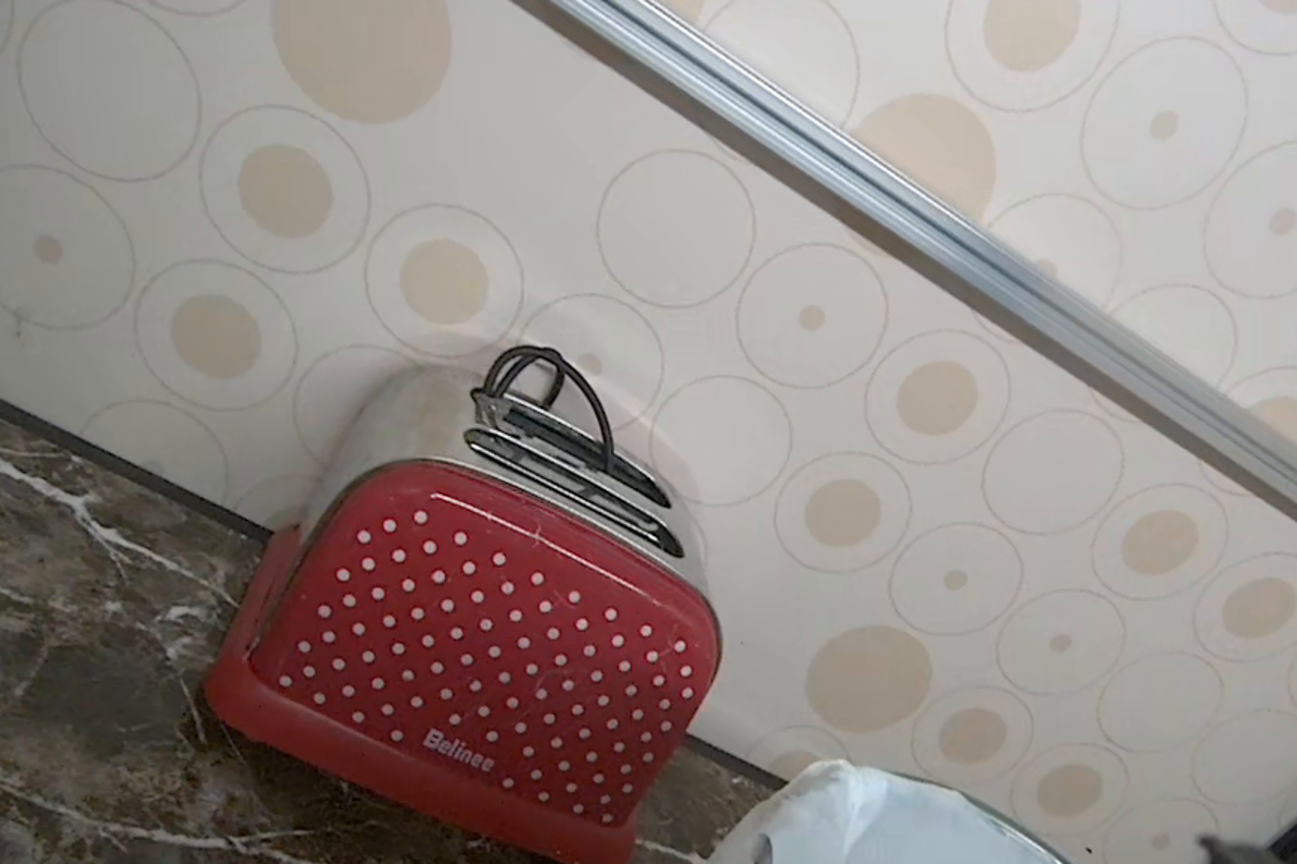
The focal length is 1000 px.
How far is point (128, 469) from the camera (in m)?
0.682
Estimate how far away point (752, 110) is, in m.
0.606
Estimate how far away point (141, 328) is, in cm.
67.2
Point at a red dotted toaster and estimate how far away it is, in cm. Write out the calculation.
Pixel: (474, 631)
Edges: (310, 500), (707, 686)
Apparent span = sqrt((707 - 310)**2 + (686 - 500)**2) = 438 px
Physical span ~ 24.9 cm
Distance from the camera = focal length * physical span / apparent span = 1000 * 24.9 / 438 = 56.8 cm
